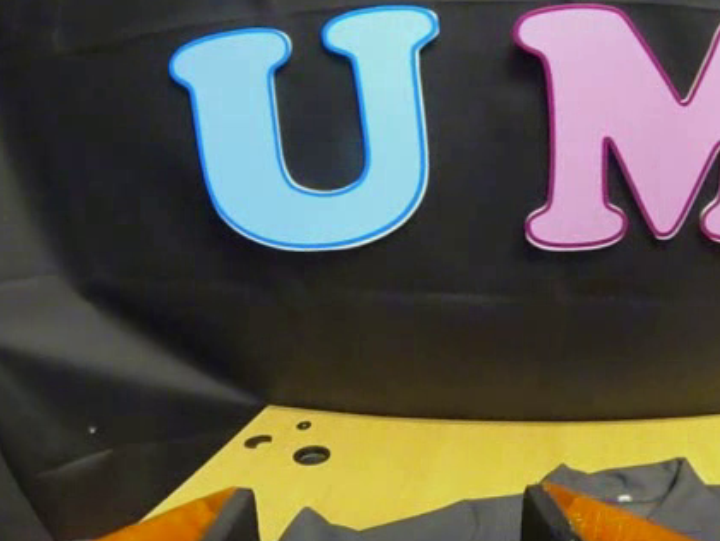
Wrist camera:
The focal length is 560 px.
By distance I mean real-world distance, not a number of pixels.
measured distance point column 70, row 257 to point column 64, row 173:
152 mm
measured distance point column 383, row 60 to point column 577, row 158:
248 mm
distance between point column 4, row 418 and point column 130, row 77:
638 mm
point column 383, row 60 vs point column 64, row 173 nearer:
Point column 383, row 60
